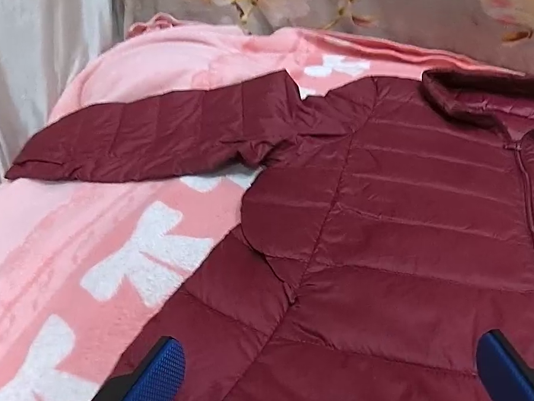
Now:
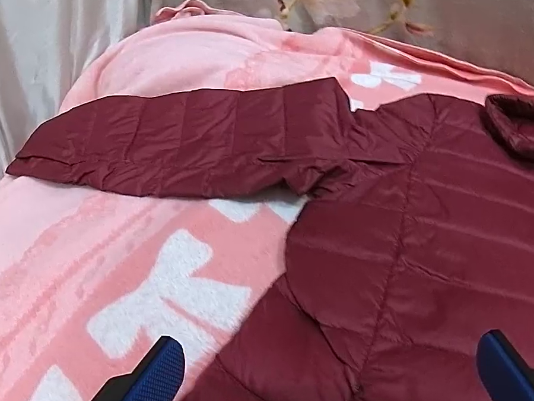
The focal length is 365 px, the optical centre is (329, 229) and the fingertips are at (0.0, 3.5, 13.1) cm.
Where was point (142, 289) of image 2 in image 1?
[125, 248]
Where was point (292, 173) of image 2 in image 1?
[245, 148]
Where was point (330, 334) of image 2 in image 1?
[274, 263]
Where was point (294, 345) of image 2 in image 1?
[244, 272]
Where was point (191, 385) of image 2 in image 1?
[160, 308]
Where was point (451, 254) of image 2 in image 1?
[382, 198]
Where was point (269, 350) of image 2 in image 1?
[223, 278]
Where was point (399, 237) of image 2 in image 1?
[336, 189]
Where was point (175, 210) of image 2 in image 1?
[152, 189]
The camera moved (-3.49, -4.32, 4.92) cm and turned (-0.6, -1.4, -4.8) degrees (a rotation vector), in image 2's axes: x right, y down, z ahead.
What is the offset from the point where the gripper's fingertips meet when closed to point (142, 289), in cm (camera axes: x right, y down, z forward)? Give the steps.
In image 1: (125, 248)
Lens distortion: too large to triangulate
Estimated depth ≈ 22.9 cm
Right of the camera ≈ -13.0 cm
Down from the camera ≈ 4.2 cm
From the fingertips = (right, down, depth) - fingertips = (-13.0, 4.2, 22.9) - (0.0, 3.5, 13.1) = (-13.0, 0.7, 9.8) cm
Between the fingers? no
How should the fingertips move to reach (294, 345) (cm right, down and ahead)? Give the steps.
In image 1: (244, 272)
Lens distortion: small
Without the rotation = (244, 272) rotated by (0.6, 1.4, 4.8) degrees = (250, 261)
Parallax in y = 261 - 345 = -84 px
Pixels from centre = 261 - 229 = 32 px
Depth = (focal length × move down - pixels from centre × move ahead) / parallax = (365 × (-4.32) - 32 × 4.92) / (-84) = (-1576.8 - 157.44) / (-84) = -1734.24 / (-84) = 20.6 cm
Right of the camera ≈ -2.0 cm
Down from the camera ≈ 6.8 cm
From the fingertips = (right, down, depth) - fingertips = (-2.0, 6.8, 20.6) - (0.0, 3.5, 13.1) = (-2.0, 3.3, 7.5) cm
Between the fingers? no
